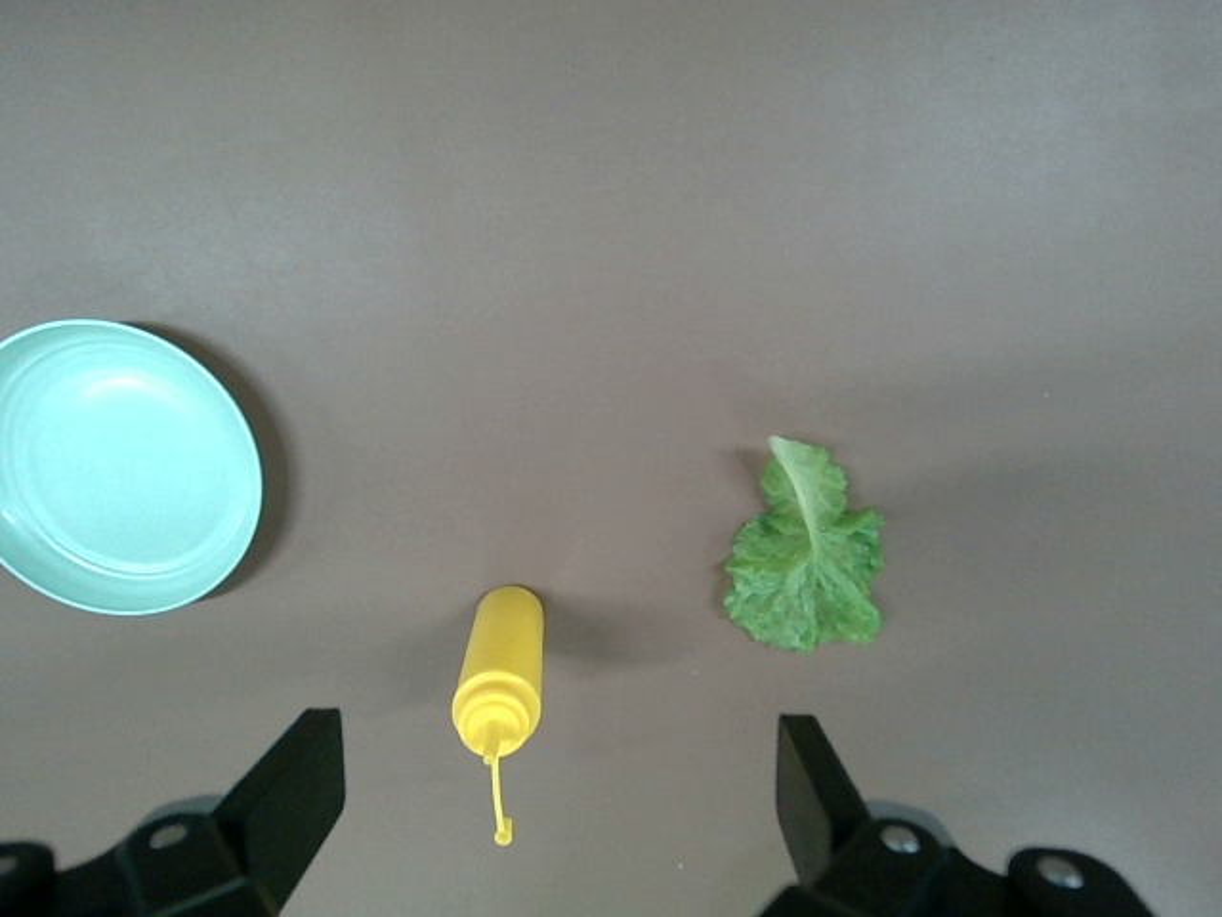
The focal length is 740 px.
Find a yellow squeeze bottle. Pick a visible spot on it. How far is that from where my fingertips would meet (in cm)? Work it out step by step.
Where the fingertips would meet: at (567, 730), depth ≈ 16.4 cm
Yellow squeeze bottle: at (499, 698), depth ≈ 38.7 cm
Ahead = object depth - fingertip depth = 38.7 - 16.4 = 22.3 cm
Right of the fingertips ≈ -5.0 cm
Down from the fingertips ≈ 6.4 cm
Total distance = sqrt(ahead^2 + right^2 + down^2) = sqrt(22.3^2 + (-5.0)^2 + 6.4^2) = 23.7 cm
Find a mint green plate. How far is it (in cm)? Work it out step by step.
Position in the image: (128, 459)
Edges: (130, 327), (130, 614)
Size in pixels = 614 - 327 = 287 px
Physical size ≈ 19.5 cm
Depth = focal length * physical size / size in pixels = 740 * 19.5 / 287 = 50.3 cm
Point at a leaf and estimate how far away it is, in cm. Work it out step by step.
Position in the image: (804, 564)
Edges: (734, 544), (879, 544)
Size in pixels = 879 - 734 = 145 px
Physical size ≈ 10.3 cm
Depth = focal length * physical size / size in pixels = 740 * 10.3 / 145 = 52.6 cm
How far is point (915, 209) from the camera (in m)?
0.47
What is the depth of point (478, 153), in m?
0.46
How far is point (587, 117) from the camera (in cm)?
45.7
